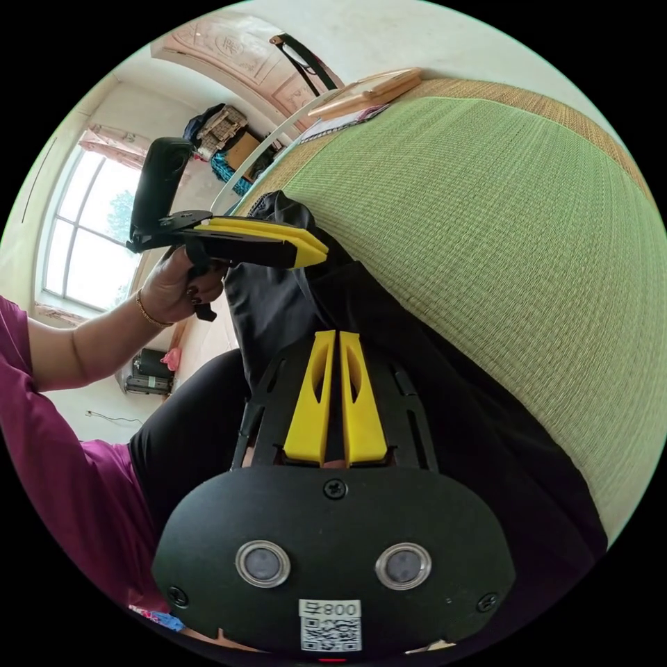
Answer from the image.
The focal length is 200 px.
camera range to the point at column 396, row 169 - 10.6 in
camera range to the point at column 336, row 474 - 1.9 in
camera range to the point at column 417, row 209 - 9.1 in
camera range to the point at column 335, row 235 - 12.1 in
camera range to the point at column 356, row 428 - 2.7 in
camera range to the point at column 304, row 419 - 2.7 in
